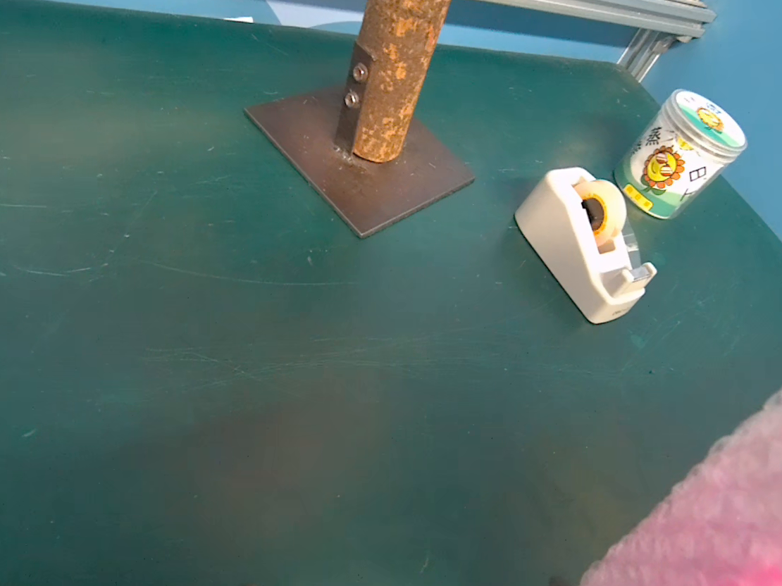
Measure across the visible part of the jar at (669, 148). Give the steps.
Actual span ≈ 7.1 cm
Endpoints: (648, 126), (706, 185)
Span in the image = √((706 - 648)² + (185 - 126)²) = 83 px
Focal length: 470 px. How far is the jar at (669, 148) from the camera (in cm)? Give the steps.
Distance = focal length · actual span / span in the image = 470 · 7.1 / 83 = 40.2 cm
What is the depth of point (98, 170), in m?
0.29
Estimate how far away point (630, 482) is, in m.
0.29
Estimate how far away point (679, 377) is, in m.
0.35
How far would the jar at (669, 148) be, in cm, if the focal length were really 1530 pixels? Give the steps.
Distance = focal length · actual span / span in the image = 1530 · 7.1 / 83 = 130.9 cm
